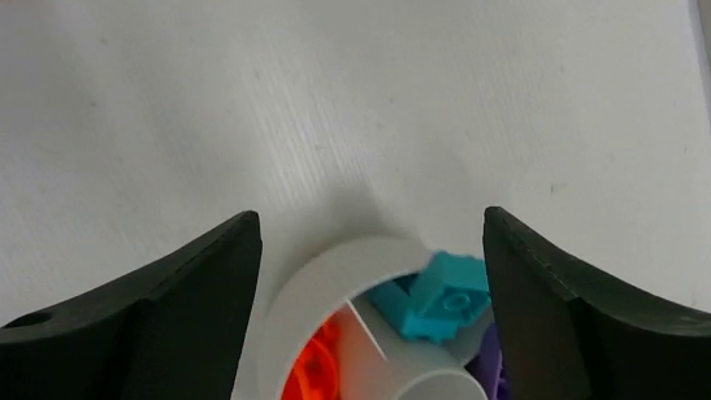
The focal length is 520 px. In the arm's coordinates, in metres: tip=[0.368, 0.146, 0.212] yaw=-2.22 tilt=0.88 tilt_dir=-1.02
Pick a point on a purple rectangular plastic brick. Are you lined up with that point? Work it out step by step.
Purple rectangular plastic brick: pixel (486, 368)
Spot straight below the gripper: (263, 166)
Gap right in the image ≈ 0.092 m
Gap up in the image ≈ -0.100 m
Image right, in the arm's axes = (cos(yaw), sin(yaw)) = (cos(-2.22), sin(-2.22)) = (-0.605, -0.797)
Image up, in the arm's axes = (-sin(yaw), cos(yaw)) = (0.797, -0.605)
Move = gap right × image right + gap up × image up = 0.092 × (-0.605, -0.797) + (-0.100) × (0.797, -0.605) = (-0.135, -0.013) m
Target = tip + move = (0.368, 0.146) + (-0.135, -0.013) = (0.233, 0.133) m
Distance to move = √((-0.135)² + (-0.013)²) = 0.136 m
Lined up (within 0.02 m)? 0.136 ≥ 0.02, so no
